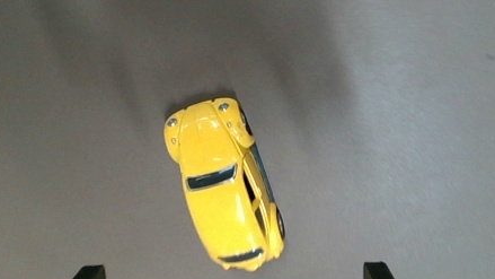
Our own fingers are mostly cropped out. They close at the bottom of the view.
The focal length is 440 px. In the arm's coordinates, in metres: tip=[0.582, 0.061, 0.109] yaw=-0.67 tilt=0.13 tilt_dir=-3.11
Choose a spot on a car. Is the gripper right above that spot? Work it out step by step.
Car: pixel (227, 184)
Spot straight below the gripper: (257, 196)
Error right in the image: about -0.015 m
Error up in the image: about 0.009 m
Image right, in the arm's axes = (cos(yaw), sin(yaw)) = (cos(-0.67), sin(-0.67)) = (0.784, -0.621)
Image up, in the arm's axes = (-sin(yaw), cos(yaw)) = (0.621, 0.784)
Move = error right * image right + error up * image up = -0.015 * (0.784, -0.621) + 0.009 * (0.621, 0.784) = (-0.006, 0.016) m
Target = tip + move = (0.582, 0.061) + (-0.006, 0.016) = (0.576, 0.077) m
Distance to move = sqrt((-0.006)^2 + 0.016^2) = 0.017 m
Lined up (within 0.02 m)? 0.017 < 0.02, so yes
